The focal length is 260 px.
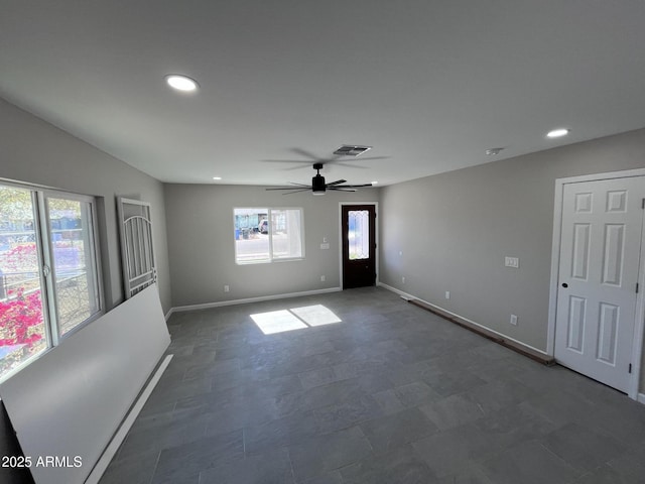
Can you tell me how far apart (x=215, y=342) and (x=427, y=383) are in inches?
113

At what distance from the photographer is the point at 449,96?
163cm

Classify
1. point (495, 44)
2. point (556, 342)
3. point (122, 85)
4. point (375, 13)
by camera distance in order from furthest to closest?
point (556, 342) > point (122, 85) > point (495, 44) > point (375, 13)

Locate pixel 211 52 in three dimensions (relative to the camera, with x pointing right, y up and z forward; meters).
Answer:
(-0.49, 0.84, 1.16)

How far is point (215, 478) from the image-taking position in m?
1.79

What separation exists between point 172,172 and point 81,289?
215 cm

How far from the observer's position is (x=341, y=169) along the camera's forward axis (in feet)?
12.9

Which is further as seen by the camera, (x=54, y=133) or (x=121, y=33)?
(x=54, y=133)

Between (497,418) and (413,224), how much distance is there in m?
3.69

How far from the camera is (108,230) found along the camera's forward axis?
8.89ft

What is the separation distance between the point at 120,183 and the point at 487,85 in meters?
3.67

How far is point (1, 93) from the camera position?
57.6 inches

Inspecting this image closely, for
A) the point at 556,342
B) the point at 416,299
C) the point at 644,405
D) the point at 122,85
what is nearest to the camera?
the point at 122,85

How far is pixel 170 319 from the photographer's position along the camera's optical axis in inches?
187

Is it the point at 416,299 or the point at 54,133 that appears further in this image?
the point at 416,299

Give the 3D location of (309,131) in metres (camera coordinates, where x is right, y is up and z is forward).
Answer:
(-0.11, 0.93, 2.19)

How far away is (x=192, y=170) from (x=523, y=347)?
16.7 feet

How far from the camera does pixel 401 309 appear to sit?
4.97 meters

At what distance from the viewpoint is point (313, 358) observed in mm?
3303

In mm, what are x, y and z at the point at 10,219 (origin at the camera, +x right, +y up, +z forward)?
(-2026, 147, 1697)

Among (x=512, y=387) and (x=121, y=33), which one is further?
(x=512, y=387)

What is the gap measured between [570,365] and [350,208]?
4557 mm

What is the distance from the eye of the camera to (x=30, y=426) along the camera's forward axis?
156cm
